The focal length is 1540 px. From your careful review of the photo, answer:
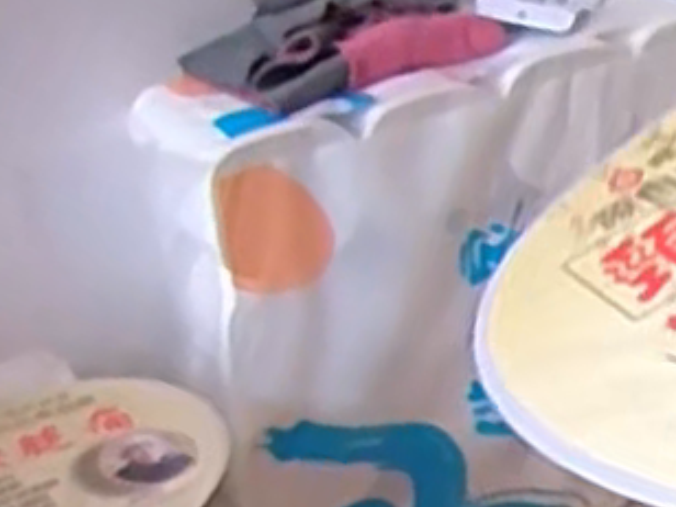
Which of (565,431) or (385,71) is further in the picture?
(385,71)

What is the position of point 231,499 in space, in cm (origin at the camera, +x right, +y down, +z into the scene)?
(-5.9, 13.7, 87.7)

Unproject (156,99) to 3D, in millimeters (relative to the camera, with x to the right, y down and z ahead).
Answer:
(-103, -88, 882)

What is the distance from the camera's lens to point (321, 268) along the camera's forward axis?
85.7 centimetres

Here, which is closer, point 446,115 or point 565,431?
point 565,431

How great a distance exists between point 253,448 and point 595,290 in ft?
1.84

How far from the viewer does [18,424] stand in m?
0.82

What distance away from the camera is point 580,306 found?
1.054 feet

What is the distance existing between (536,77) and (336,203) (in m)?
0.14

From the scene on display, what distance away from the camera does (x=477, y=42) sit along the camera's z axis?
886mm

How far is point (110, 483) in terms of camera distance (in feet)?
2.50

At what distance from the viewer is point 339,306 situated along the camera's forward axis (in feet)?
2.87

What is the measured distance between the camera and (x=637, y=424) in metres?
0.28

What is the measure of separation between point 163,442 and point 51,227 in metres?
0.18

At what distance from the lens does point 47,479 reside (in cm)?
78.2

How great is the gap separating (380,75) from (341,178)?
6.5 cm

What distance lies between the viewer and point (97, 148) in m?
0.92

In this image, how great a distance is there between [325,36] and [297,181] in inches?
3.33

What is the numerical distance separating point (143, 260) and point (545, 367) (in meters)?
0.68

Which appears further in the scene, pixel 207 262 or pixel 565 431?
pixel 207 262

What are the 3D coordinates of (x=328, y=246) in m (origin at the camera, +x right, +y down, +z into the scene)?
(-0.005, -0.004, 0.855)
